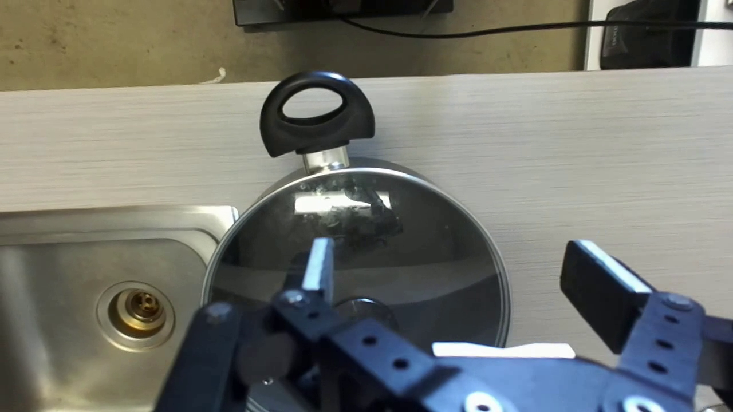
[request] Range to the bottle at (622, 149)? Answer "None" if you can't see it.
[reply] None
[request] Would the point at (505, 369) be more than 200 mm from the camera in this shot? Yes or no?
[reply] No
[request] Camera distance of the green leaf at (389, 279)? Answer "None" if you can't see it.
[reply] None
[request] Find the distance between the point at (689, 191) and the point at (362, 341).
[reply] Approximately 481 mm
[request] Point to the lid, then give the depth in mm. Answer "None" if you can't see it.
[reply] (435, 229), 324 mm
